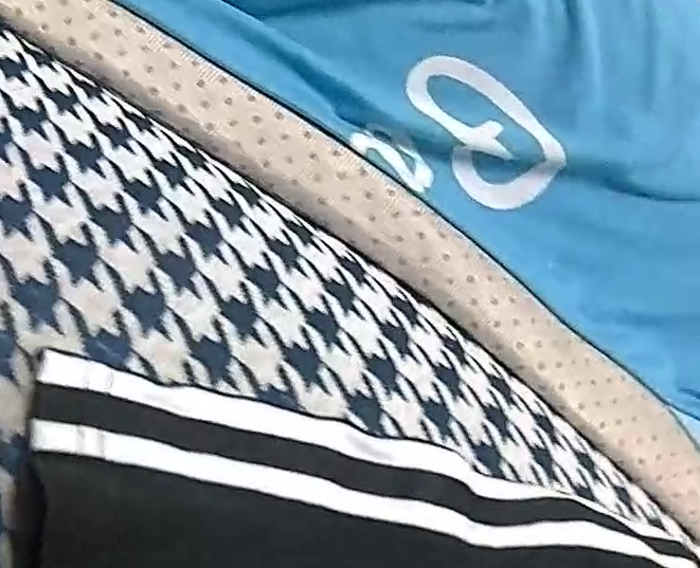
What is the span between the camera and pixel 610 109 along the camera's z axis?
12.67 inches

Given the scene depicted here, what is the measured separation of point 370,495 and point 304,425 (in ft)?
0.090

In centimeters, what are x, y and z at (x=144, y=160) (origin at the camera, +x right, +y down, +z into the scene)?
(-7.1, -4.6, 27.5)

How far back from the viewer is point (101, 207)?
244 mm

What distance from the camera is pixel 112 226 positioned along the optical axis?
0.241 m

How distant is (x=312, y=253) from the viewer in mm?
296

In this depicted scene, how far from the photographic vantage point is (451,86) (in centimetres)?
32.6

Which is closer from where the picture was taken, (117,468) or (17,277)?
(117,468)

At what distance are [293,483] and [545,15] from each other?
0.735ft

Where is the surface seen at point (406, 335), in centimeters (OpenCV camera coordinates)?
(2.1, 1.9, 29.4)

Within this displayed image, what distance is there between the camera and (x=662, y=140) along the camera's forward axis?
0.324m

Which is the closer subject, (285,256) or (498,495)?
(498,495)

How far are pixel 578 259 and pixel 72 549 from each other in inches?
10.11

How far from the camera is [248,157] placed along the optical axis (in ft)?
1.015

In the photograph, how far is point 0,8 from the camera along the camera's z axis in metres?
0.287

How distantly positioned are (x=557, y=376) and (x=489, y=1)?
0.519ft

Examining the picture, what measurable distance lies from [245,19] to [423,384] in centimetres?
16.4

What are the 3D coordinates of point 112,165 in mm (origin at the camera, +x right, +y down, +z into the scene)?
(-79, -43, 261)

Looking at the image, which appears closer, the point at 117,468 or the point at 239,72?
the point at 117,468

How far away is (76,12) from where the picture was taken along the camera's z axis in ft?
0.967

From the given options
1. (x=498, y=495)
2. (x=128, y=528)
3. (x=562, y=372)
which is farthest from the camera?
(x=562, y=372)

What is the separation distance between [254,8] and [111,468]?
21.5cm

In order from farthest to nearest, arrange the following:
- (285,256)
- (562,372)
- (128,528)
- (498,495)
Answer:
(562,372)
(285,256)
(498,495)
(128,528)
